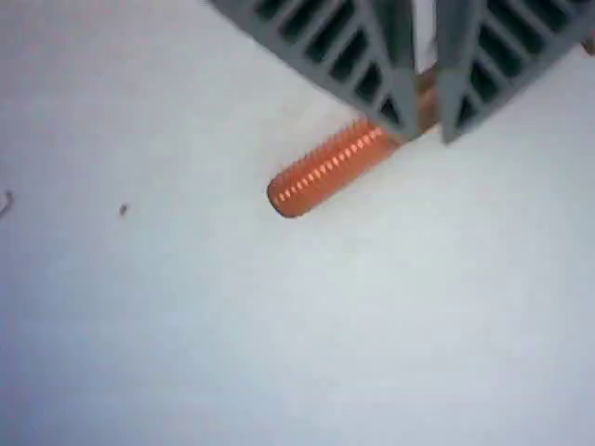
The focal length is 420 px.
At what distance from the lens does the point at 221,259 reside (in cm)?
18.6

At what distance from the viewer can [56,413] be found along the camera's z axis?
15.9 cm

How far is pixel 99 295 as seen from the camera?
0.585ft

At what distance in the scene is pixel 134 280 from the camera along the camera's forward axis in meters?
0.181

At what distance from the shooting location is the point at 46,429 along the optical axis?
0.157 meters

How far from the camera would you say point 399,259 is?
0.610ft

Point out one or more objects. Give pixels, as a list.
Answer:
- copper bolt [325, 169]
